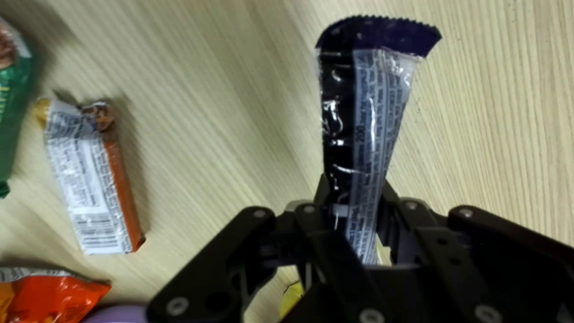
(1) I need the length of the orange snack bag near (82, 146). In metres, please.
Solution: 0.11 m
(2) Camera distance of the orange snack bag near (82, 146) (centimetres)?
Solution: 21 cm
